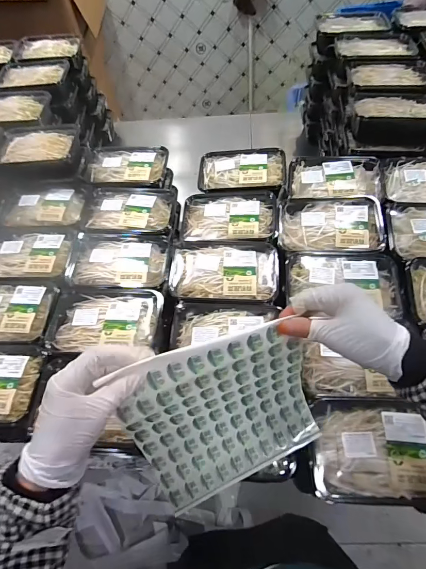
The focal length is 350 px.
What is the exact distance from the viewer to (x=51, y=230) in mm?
718

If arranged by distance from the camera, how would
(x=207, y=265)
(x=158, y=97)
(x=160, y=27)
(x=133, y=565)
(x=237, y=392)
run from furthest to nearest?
(x=158, y=97) → (x=160, y=27) → (x=133, y=565) → (x=207, y=265) → (x=237, y=392)

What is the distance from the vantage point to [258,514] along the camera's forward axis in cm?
138.7

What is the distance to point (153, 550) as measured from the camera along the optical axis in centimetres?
132.6

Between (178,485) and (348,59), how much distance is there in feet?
3.269

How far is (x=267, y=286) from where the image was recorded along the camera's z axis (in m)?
0.586

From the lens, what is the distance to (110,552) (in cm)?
132.7

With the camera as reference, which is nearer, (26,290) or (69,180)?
(26,290)

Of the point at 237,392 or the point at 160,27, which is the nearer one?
the point at 237,392

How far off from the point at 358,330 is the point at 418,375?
6.8 cm

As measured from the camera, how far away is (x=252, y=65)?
238.4 cm

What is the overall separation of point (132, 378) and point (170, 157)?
231.2cm

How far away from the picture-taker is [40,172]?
763mm

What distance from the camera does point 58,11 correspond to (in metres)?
1.609

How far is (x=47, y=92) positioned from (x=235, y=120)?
1.417 metres

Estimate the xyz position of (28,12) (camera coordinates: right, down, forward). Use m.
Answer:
(-0.868, -1.276, 1.630)

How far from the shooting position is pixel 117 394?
1.053 ft

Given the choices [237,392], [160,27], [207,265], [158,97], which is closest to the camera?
[237,392]

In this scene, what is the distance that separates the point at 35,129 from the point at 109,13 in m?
1.776

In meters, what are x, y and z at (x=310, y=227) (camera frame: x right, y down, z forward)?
(0.181, -0.106, 0.645)

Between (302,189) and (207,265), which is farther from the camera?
(302,189)

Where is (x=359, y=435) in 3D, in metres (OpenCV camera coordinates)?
(0.197, 0.202, 0.467)

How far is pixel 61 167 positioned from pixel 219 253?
1.387 ft
